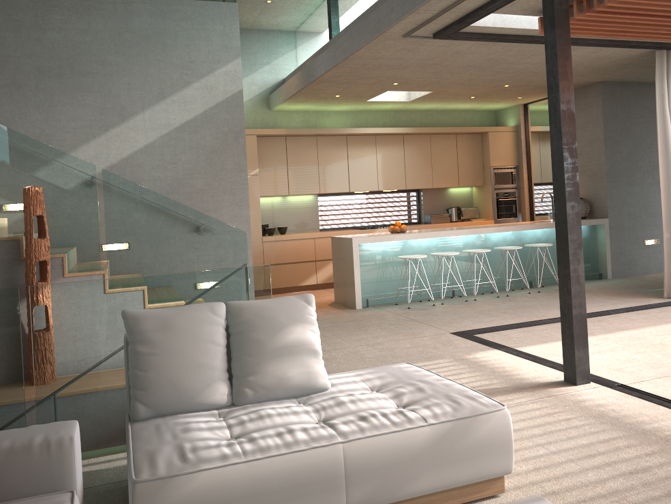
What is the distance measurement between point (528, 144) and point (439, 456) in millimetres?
9116

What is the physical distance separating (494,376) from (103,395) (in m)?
2.69

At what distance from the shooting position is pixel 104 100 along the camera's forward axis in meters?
6.50

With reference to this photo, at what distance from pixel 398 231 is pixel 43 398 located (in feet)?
17.9

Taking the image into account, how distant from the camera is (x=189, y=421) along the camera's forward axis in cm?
272

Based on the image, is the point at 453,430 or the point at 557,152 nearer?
the point at 453,430

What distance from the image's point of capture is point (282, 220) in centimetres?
1001

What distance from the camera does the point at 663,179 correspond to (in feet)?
23.3

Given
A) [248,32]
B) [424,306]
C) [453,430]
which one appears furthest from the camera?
[248,32]

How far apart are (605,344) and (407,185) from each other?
217 inches

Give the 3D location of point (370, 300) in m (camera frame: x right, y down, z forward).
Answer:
(0.45, 0.62, 7.90)

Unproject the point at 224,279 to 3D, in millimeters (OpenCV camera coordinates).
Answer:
(-662, 165, 3614)

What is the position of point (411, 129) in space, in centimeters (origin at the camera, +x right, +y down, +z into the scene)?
(129, -207, 1005)

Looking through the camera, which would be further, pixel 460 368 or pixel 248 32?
pixel 248 32

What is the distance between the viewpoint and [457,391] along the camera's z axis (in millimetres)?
2899

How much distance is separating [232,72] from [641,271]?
6744mm

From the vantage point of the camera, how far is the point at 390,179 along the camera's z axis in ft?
33.5

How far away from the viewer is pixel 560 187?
412 centimetres

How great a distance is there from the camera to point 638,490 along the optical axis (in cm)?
272

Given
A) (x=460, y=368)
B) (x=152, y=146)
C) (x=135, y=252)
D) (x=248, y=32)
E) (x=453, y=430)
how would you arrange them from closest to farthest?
(x=453, y=430), (x=460, y=368), (x=135, y=252), (x=152, y=146), (x=248, y=32)

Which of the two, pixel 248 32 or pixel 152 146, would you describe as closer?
pixel 152 146

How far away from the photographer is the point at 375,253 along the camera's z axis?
7.89 meters

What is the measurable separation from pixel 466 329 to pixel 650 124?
17.8ft
